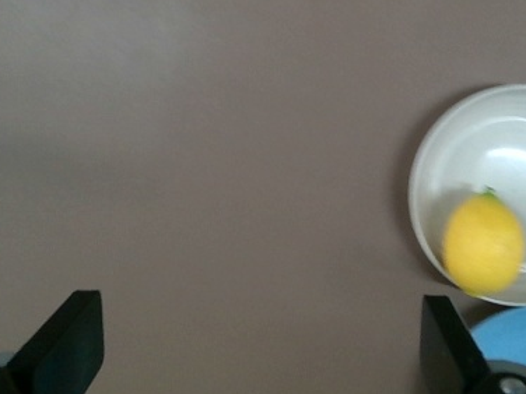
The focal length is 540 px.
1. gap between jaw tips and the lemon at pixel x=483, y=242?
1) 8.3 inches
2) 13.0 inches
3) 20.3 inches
2
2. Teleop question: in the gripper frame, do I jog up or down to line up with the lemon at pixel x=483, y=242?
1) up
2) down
2
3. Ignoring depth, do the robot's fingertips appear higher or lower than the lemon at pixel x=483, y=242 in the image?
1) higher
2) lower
2
